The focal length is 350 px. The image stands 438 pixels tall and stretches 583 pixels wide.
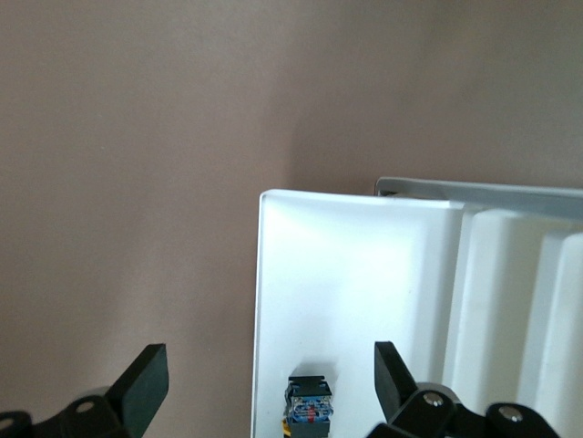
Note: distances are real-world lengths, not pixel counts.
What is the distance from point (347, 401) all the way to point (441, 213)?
0.186 meters

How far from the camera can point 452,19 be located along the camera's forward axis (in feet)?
1.172

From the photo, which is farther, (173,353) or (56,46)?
(173,353)

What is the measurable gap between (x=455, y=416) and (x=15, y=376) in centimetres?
42.5

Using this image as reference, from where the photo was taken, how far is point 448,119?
0.375m

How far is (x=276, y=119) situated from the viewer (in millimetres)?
350

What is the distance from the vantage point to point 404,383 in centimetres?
11.4

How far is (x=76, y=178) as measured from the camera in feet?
1.088

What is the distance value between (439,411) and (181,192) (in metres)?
0.304

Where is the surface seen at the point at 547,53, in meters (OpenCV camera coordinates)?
(0.274, -0.181, 0.378)

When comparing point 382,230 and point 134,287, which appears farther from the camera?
point 134,287

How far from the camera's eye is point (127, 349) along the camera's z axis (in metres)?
0.364

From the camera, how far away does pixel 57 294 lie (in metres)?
0.346

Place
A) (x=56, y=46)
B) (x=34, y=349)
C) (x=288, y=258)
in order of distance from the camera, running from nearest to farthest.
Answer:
(x=288, y=258), (x=56, y=46), (x=34, y=349)

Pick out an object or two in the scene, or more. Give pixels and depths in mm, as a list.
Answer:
- button (309, 405): 281 mm

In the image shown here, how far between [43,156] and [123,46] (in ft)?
0.412

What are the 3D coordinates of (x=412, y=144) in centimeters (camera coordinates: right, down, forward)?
(12.6, -8.0, 37.4)

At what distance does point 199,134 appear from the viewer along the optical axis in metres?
0.341
